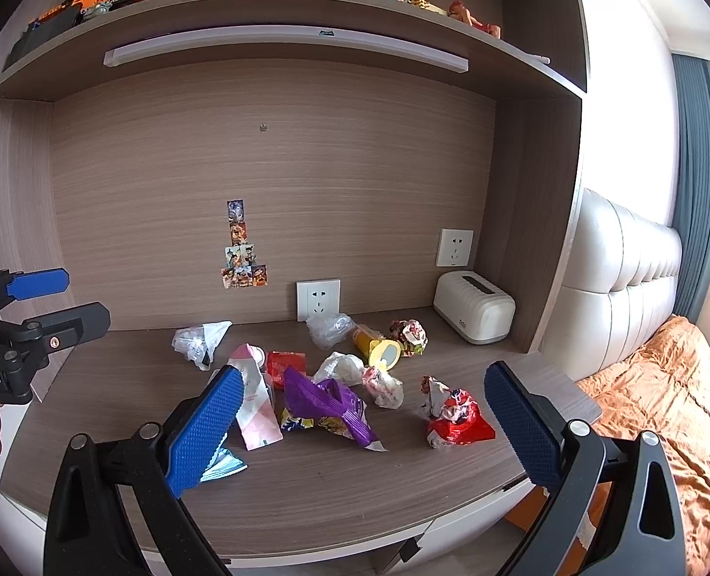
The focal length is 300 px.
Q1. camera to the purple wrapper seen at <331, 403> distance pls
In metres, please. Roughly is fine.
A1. Its depth is about 0.30 m.

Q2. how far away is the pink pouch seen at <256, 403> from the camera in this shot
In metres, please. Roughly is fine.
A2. I'd estimate 0.32 m.

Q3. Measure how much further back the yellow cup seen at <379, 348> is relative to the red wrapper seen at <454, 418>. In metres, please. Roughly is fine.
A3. by 0.14 m

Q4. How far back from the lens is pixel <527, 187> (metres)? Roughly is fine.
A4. Somewhere near 0.47 m.

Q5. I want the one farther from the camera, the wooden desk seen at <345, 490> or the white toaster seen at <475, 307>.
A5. That would be the white toaster.

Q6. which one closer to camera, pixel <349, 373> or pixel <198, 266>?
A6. Pixel <349, 373> is in front.

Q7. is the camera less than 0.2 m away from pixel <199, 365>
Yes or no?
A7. no

